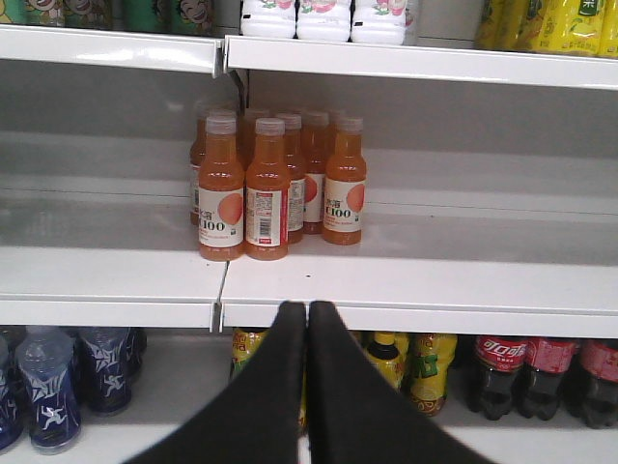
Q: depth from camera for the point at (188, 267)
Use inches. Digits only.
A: 25.7
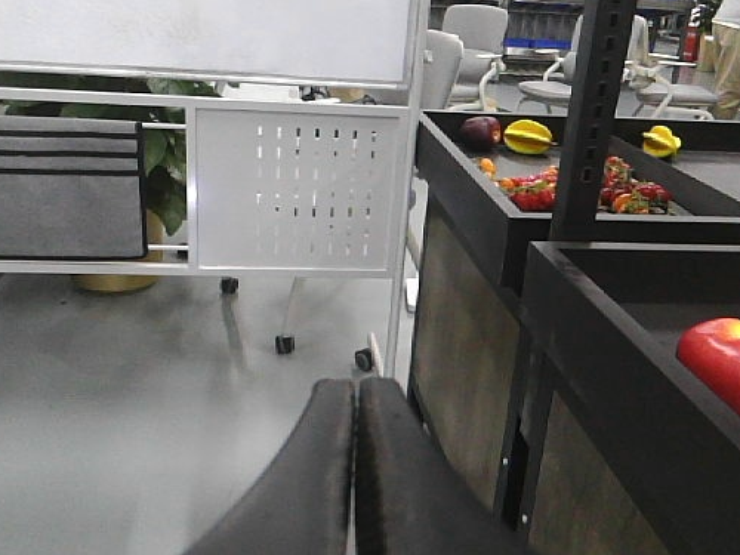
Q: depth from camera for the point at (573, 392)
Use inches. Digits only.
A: 33.6
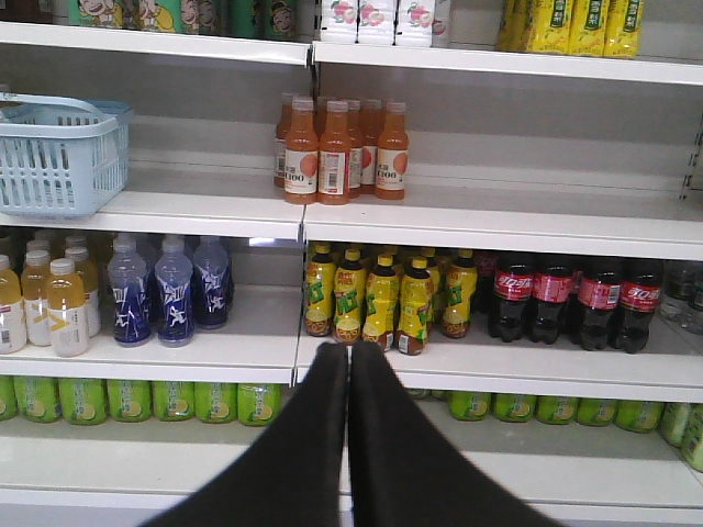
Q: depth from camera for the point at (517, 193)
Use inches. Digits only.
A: 49.0
